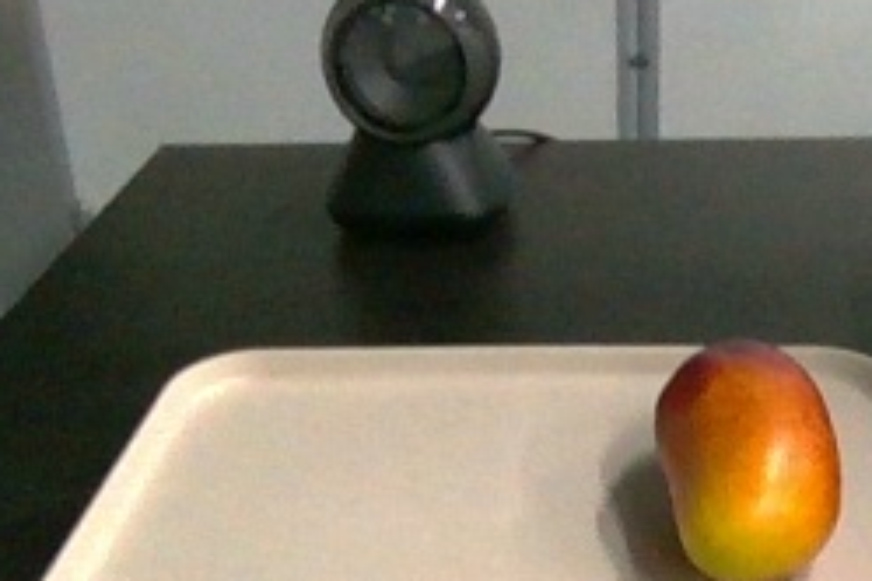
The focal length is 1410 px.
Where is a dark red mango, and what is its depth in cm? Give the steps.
Pixel: (747, 463)
Edges: (667, 483), (838, 443)
Size in pixels = sqrt((838 - 667)^2 + (483 - 443)^2) = 176 px
True size ≈ 5.8 cm
Distance from the camera = focal length * true size / size in pixels = 1410 * 5.8 / 176 = 46.5 cm
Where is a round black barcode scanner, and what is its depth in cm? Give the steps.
Pixel: (414, 99)
Edges: (337, 105), (491, 95)
Size in pixels = sqrt((491 - 337)^2 + (105 - 95)^2) = 154 px
True size ≈ 8.1 cm
Distance from the camera = focal length * true size / size in pixels = 1410 * 8.1 / 154 = 74.2 cm
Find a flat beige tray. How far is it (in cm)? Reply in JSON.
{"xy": [400, 547], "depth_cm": 49.3}
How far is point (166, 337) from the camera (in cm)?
64.5
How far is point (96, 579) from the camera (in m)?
0.476
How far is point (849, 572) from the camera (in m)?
0.476
